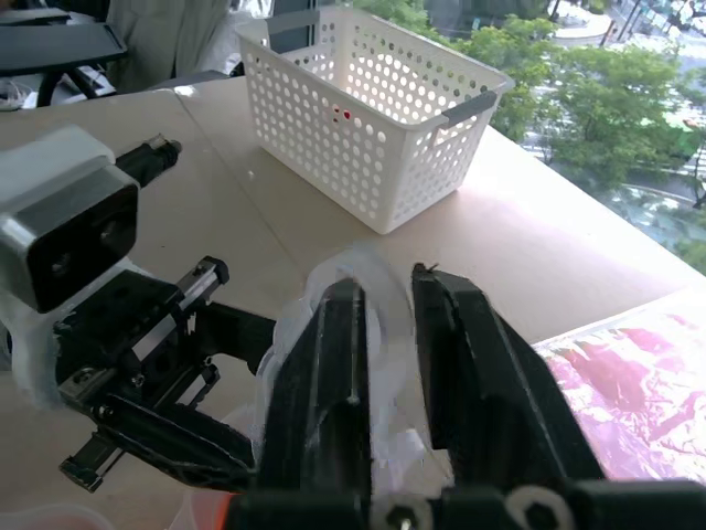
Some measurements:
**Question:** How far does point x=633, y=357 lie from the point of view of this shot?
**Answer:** approximately 36.0 centimeters

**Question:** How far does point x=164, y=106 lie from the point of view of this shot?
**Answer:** approximately 57.4 centimeters

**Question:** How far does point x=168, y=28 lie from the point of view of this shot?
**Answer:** approximately 93.3 centimeters

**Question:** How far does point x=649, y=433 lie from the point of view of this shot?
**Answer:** approximately 31.5 centimeters

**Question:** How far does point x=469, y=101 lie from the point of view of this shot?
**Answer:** approximately 38.4 centimeters

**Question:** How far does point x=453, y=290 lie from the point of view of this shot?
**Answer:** approximately 8.1 centimeters

